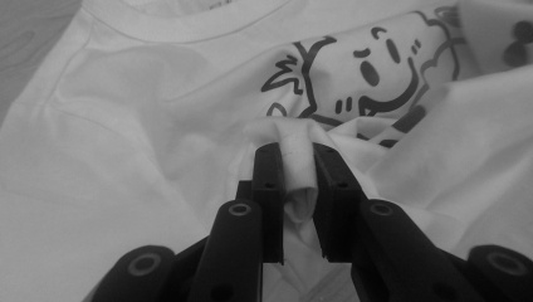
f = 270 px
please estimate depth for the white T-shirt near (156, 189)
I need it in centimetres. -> about 11.9 cm
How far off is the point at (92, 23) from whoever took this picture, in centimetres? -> about 16.7 cm
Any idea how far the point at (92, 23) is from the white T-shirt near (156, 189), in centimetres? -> about 12.2 cm
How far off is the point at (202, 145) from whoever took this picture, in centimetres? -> about 13.1 cm
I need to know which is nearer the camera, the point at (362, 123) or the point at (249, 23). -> the point at (362, 123)
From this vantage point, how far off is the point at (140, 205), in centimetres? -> about 11.6 cm
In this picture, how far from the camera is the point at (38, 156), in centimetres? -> about 13.7 cm
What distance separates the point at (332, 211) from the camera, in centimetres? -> about 7.4 cm
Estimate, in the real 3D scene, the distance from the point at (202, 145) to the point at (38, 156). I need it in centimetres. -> about 8.5 cm
